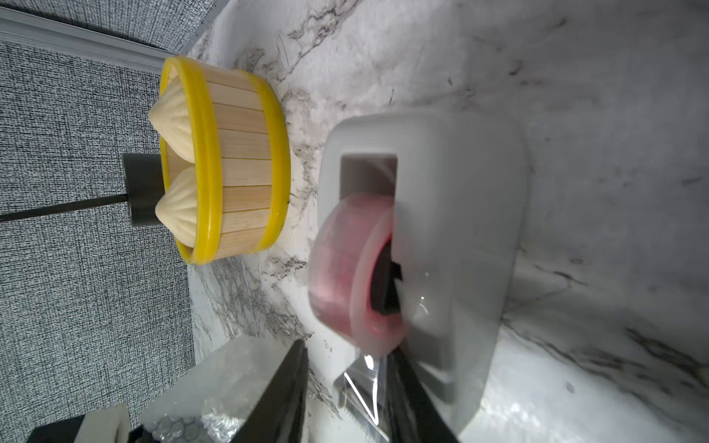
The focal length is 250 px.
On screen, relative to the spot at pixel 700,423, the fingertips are higher.
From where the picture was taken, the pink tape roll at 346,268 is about 0.064 m away.
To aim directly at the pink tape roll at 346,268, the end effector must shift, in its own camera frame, up.
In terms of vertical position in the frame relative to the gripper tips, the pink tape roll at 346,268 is further up.
